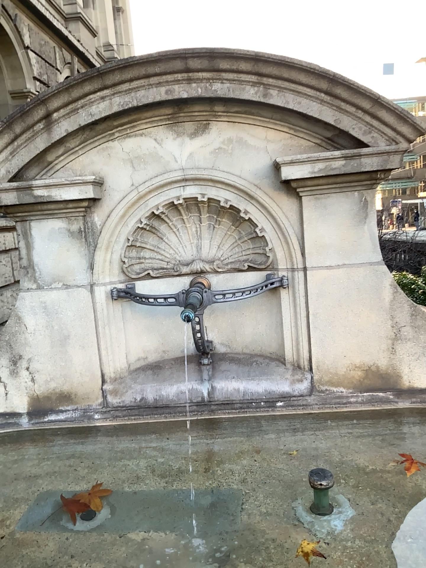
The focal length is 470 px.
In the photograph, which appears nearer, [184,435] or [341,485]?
[341,485]

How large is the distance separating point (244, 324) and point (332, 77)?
1075 mm

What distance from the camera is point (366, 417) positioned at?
203 centimetres

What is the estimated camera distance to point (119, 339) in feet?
6.88

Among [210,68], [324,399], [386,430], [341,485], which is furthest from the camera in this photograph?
[324,399]

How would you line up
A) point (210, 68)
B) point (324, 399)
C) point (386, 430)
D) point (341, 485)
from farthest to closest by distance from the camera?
point (324, 399), point (386, 430), point (210, 68), point (341, 485)

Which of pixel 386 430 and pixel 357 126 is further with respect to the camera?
pixel 386 430

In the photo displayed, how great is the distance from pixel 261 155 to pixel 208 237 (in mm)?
423

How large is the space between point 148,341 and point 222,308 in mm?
364

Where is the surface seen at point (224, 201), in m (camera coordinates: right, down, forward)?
(0.05, -0.32, 1.99)

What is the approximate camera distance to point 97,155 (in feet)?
6.42

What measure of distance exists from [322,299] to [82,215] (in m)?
1.07

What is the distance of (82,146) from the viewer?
1919mm

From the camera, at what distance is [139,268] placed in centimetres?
210

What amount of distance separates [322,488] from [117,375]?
40.1 inches

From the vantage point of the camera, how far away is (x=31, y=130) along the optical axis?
1836 millimetres

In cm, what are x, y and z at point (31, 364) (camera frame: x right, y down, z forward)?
(-80, 38, 209)

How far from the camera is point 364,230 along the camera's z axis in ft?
6.26

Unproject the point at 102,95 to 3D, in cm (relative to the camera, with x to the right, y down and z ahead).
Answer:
(-42, -70, 180)

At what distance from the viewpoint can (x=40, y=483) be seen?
210 cm

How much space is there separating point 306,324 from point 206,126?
92 centimetres

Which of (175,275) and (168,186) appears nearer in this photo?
(168,186)

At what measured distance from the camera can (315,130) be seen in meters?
1.85
